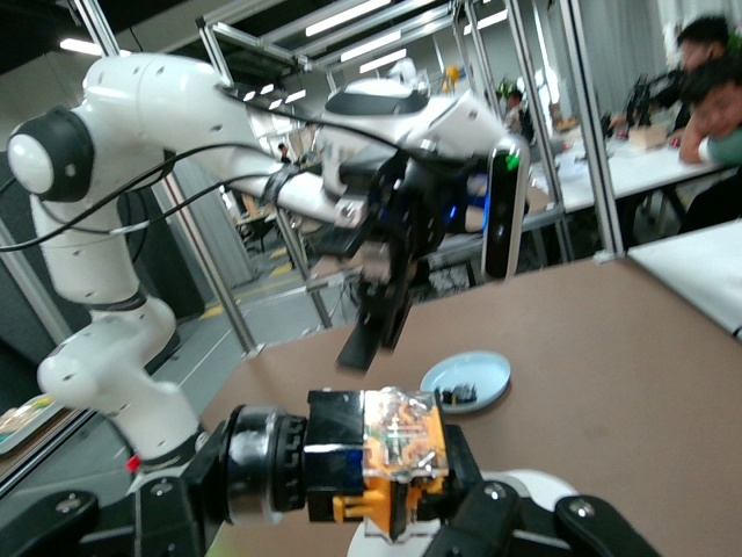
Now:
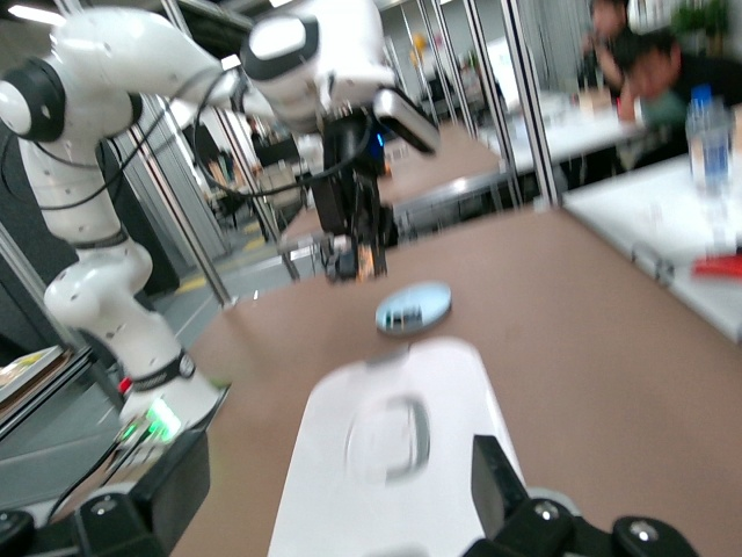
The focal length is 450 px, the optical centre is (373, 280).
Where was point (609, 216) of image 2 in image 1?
[694, 278]
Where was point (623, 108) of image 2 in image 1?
[685, 146]
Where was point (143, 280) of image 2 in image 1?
[160, 345]
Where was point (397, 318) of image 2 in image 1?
[446, 394]
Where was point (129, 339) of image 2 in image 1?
[136, 416]
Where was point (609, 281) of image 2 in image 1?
[713, 369]
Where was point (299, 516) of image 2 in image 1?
out of view
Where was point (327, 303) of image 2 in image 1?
hidden
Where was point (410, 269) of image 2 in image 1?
[457, 328]
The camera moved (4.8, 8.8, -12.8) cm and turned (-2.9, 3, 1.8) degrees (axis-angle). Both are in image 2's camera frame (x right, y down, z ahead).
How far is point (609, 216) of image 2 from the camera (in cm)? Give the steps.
In image 1: (694, 278)
Lens distortion: small
With the camera's turn undone = (694, 278) rotated by (2.9, -3, -1.8) degrees = (660, 246)
Parallax in x = 660 - 609 = 51 px
Pixels from centre = 660 - 373 = 287 px
Depth = (focal length * move right - pixels from centre * move ahead) / parallax = (450 * 4.8 - 287 * (-12.8)) / 51 = (2160 - (-3673.6)) / 51 = 5833.6 / 51 = 114.4 cm
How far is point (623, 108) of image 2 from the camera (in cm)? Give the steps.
In image 1: (685, 146)
Lens distortion: small
With the camera's turn undone = (685, 146) rotated by (2.9, -3, -1.8) degrees = (652, 117)
Parallax in x = 652 - 623 = 29 px
Pixels from centre = 652 - 373 = 279 px
Depth = (focal length * move right - pixels from centre * move ahead) / parallax = (450 * 4.8 - 279 * (-12.8)) / 29 = (2160 - (-3571.2)) / 29 = 5731.2 / 29 = 197.6 cm
